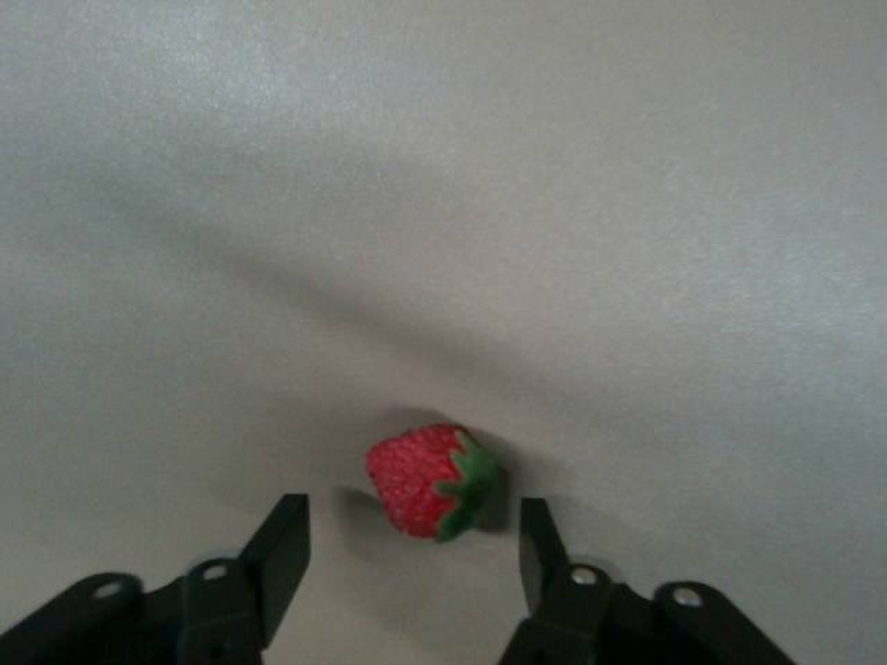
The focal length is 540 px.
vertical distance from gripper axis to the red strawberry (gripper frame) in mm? 29 up
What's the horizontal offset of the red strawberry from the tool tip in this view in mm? 7 to the right
